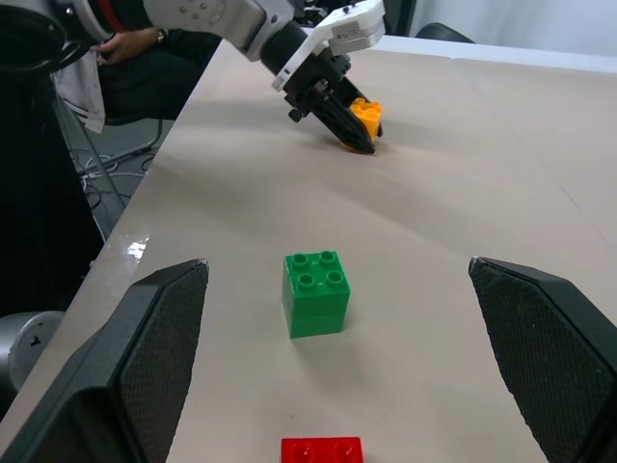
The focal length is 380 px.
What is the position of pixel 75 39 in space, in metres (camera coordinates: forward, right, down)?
(0.314, -0.192, -0.162)

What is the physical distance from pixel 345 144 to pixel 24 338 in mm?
302

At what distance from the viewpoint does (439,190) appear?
34.5cm

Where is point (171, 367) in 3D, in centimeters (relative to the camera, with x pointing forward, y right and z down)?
(7.4, -2.6, 2.7)

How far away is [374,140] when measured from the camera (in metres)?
0.39

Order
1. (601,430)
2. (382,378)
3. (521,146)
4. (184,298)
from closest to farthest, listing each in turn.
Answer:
(601,430), (184,298), (382,378), (521,146)

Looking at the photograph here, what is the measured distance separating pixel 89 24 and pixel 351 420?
0.36 metres

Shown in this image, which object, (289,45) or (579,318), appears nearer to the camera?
(579,318)

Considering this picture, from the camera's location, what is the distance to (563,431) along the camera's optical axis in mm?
67

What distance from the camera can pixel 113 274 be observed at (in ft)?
0.81

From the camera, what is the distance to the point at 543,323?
7.3cm

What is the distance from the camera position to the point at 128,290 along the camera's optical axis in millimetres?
76

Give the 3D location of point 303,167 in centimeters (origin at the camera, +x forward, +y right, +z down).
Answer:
(35.4, 0.0, -6.0)

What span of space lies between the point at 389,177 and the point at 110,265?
24.4 centimetres

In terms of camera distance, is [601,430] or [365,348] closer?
[601,430]

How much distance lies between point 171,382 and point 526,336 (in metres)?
0.07

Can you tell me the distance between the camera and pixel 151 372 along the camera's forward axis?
66 millimetres

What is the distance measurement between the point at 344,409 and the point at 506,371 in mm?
120

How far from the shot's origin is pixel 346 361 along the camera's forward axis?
0.21 meters

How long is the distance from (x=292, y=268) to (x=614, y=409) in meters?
0.16

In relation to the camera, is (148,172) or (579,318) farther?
(148,172)

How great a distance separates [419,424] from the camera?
0.598 ft

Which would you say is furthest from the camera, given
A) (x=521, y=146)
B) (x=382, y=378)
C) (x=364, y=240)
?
(x=521, y=146)
